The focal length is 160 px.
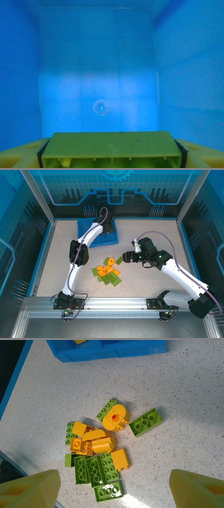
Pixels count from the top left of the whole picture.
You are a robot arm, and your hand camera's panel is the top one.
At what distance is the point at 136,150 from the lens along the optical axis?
0.07 meters

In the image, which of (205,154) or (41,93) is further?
(41,93)

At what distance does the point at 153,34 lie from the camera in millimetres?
182

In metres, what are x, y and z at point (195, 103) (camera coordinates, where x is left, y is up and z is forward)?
(-0.062, -0.015, 0.120)

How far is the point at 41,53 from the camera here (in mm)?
170

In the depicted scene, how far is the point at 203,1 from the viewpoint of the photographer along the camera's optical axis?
0.348 ft

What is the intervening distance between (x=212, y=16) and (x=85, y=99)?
12.9 centimetres

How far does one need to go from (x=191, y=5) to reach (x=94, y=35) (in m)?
0.10

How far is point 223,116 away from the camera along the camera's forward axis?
0.10 metres

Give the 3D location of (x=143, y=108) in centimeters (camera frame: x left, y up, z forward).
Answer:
(-3.4, -2.6, 17.8)

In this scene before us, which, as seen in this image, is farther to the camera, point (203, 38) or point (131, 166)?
point (203, 38)

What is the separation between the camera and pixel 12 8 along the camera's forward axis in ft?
0.40

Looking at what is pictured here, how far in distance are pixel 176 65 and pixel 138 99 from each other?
0.184 ft

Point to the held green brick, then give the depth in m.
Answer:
(110, 154), 0.070 m

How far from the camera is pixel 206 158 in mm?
68

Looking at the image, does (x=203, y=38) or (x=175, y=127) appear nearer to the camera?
(x=203, y=38)

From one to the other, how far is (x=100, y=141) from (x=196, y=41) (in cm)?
9.5

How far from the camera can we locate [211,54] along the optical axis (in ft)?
0.34
